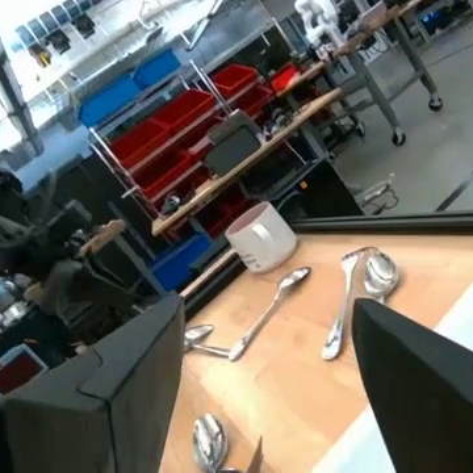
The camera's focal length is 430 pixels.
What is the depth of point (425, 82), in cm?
400.6
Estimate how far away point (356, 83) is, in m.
3.554
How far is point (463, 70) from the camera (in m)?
4.438
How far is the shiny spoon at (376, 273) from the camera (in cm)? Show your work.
True size ≈ 3.9 cm
Opposite edges: (365, 266), (395, 286)
Size in pixels = √((395 - 365)² + (286 - 266)²) = 36 px
Depth = focal length × true size / size in pixels = 430 × 3.9 / 36 = 46.6 cm
